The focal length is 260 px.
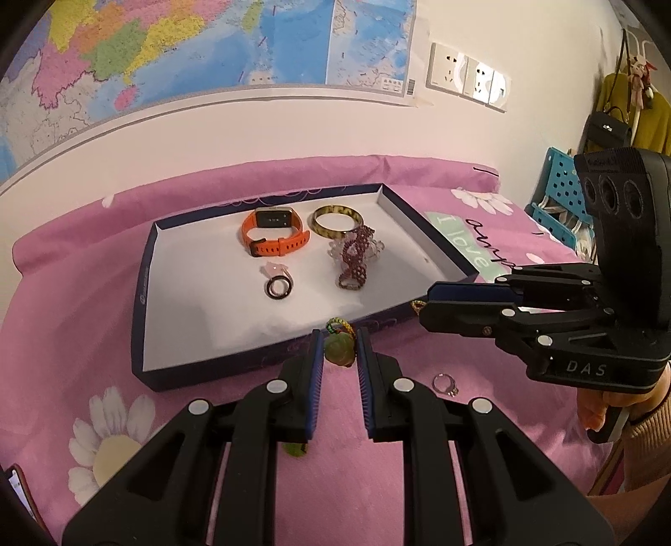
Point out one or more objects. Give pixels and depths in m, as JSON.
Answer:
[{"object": "tray", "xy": [142, 295], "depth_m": 0.169}, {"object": "green pendant", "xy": [339, 351], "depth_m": 0.118}]

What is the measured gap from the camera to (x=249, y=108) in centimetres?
27.8

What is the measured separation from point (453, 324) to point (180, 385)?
17.9cm

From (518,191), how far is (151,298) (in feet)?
2.935

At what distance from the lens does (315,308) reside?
211mm

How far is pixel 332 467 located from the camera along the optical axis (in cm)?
12.4

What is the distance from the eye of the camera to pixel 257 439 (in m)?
0.054

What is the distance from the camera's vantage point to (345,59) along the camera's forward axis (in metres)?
0.270

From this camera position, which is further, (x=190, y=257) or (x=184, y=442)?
(x=190, y=257)

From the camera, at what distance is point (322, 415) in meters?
0.150

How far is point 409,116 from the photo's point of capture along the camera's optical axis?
36.8 centimetres

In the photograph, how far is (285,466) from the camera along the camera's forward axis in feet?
0.398

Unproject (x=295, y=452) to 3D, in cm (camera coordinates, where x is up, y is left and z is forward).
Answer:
(-11.0, 2.6, 12.7)

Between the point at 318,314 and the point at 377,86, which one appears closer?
the point at 318,314

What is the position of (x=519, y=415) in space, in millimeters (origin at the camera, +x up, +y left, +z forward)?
(-117, -148, 147)

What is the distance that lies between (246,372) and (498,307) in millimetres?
162

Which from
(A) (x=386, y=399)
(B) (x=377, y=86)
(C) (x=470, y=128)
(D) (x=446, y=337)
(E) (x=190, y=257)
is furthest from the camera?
(C) (x=470, y=128)

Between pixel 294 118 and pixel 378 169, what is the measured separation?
0.522ft
